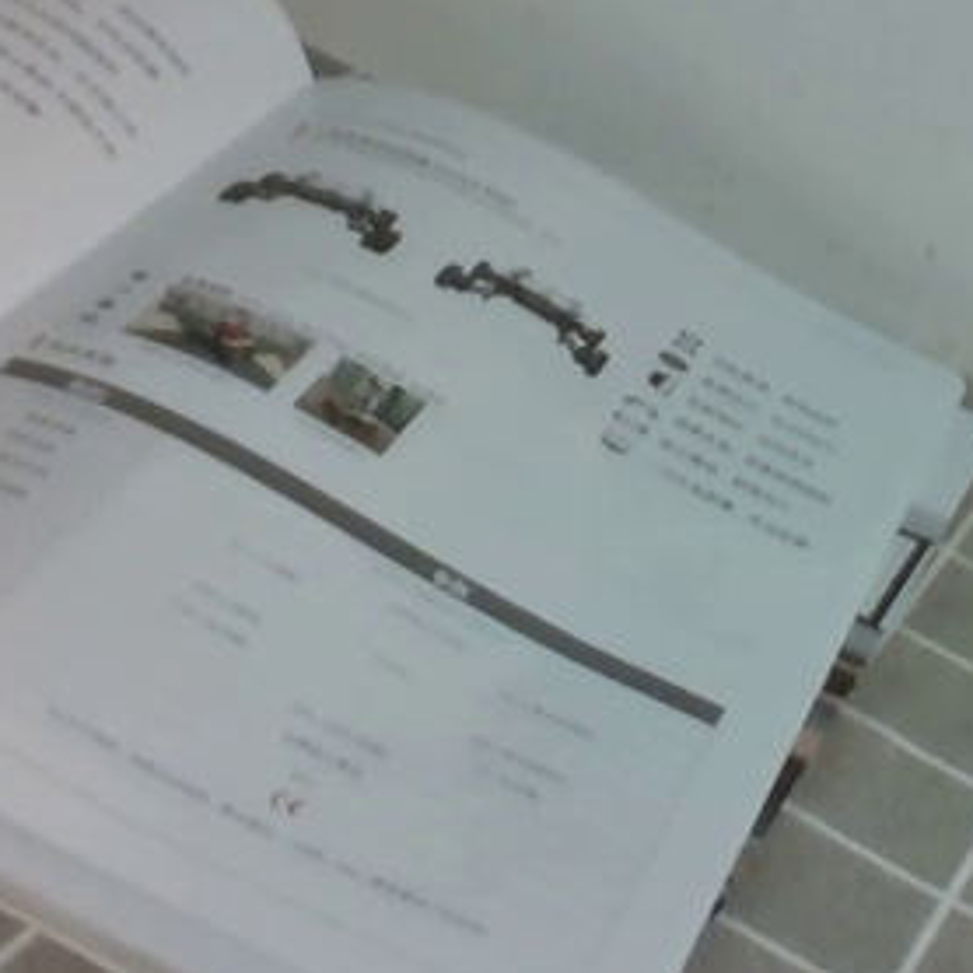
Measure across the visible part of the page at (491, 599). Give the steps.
Actual span ≈ 19.5 cm
Endpoints: (15, 351), (785, 752)
Apparent span = √((785 − 15)² + (752 − 351)²) = 868 px
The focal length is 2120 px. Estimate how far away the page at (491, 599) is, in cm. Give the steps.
Depth = focal length × actual span ÷ apparent span = 2120 × 19.5 ÷ 868 = 47.6 cm
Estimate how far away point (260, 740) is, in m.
0.42
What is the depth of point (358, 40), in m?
0.65
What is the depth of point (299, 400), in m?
0.49
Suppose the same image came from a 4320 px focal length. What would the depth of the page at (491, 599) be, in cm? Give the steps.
Depth = focal length × actual span ÷ apparent span = 4320 × 19.5 ÷ 868 = 97.1 cm
